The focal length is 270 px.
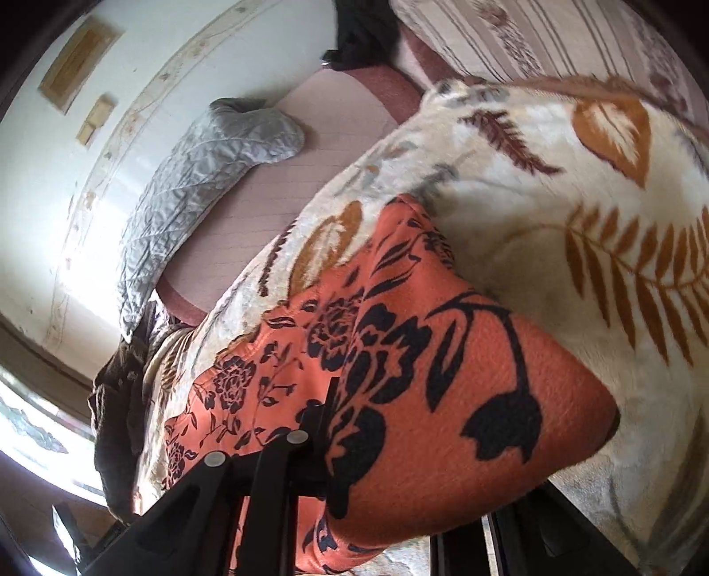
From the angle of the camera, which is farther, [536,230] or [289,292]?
[289,292]

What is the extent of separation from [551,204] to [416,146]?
10.15 inches

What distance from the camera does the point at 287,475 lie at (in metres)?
0.06

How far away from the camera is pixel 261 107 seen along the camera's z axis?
587 millimetres

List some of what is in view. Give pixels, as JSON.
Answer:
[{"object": "garment", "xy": [443, 398]}, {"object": "striped cushion", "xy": [531, 40]}]

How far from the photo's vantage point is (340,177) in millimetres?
471

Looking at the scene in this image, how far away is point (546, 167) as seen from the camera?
0.610 feet

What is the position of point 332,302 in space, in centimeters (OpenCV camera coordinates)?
(-2.4, -0.9, 23.8)

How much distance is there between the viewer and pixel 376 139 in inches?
18.69

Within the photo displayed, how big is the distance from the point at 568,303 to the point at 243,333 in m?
0.38

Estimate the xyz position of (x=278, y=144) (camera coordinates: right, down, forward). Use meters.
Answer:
(-0.150, -0.308, 0.417)

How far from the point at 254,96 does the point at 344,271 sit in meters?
0.72

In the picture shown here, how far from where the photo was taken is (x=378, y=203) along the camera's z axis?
0.31 metres

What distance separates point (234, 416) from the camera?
250mm

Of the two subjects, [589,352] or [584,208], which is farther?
[584,208]

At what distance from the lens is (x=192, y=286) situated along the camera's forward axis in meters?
0.56

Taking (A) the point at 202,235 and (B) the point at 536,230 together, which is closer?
(B) the point at 536,230

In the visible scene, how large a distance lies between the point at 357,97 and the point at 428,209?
387 mm
